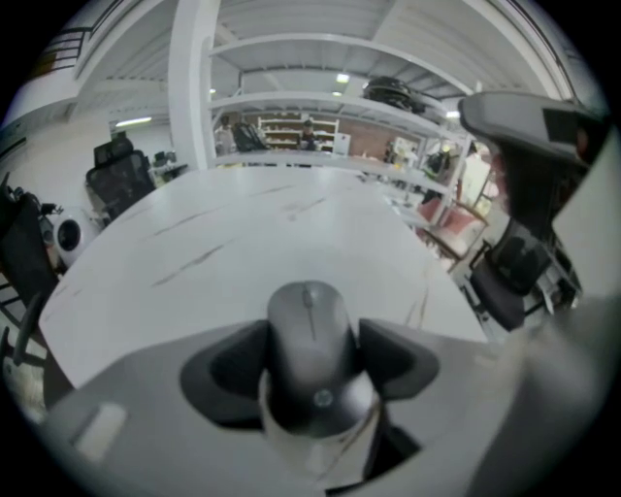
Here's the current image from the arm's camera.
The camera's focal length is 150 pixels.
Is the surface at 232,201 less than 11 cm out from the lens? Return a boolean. False
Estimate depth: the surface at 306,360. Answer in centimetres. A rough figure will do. 7
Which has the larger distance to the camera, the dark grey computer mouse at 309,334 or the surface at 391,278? surface at 391,278
